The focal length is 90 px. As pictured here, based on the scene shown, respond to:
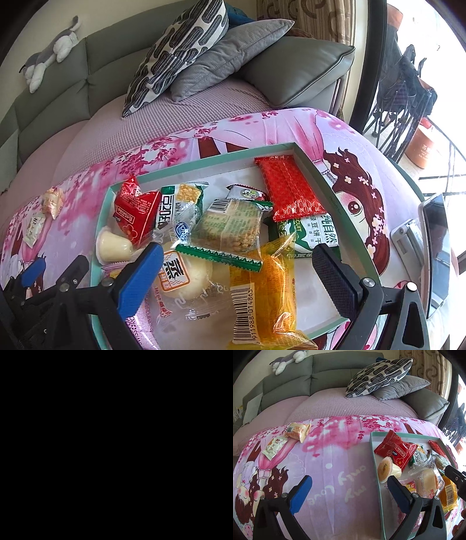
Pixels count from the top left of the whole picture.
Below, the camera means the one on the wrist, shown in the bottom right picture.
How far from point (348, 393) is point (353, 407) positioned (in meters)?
0.118

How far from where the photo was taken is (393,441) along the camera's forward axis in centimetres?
16.2

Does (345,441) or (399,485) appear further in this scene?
(345,441)

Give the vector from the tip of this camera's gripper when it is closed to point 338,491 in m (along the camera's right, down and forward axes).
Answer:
(-0.018, 0.038, 0.018)

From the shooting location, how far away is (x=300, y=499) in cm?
7.3

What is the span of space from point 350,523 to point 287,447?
0.813 ft

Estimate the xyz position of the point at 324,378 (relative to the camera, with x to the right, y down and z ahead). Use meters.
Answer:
(-0.235, -0.673, 0.609)

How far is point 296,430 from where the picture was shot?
0.209m

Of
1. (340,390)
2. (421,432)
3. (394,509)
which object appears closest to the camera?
(394,509)

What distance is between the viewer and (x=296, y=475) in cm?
16.6

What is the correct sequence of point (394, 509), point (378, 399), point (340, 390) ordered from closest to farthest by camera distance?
point (394, 509)
point (378, 399)
point (340, 390)

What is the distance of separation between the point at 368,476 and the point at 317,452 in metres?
0.127

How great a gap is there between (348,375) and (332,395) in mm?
410

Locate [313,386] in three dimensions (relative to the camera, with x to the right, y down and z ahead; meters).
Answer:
(-0.349, -0.619, 0.659)

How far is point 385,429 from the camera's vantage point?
25.4 centimetres

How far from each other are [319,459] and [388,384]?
1.517 ft

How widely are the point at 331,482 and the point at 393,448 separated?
0.442ft

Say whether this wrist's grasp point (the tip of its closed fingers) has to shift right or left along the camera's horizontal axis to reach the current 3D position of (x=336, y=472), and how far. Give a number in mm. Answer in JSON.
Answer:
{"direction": "left", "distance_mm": 25}

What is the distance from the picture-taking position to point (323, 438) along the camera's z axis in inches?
9.34

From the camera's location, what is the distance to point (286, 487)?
14.6 cm

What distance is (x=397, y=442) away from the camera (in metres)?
0.156

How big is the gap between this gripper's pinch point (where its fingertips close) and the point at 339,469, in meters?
0.051

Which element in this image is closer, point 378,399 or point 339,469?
point 339,469

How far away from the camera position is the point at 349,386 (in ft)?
1.331

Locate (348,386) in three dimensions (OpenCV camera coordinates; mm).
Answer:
(-6, -371, 422)

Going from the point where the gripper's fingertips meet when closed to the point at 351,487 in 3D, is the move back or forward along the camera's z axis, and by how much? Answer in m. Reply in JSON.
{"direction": "forward", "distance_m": 0.023}

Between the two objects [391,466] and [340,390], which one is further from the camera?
[340,390]
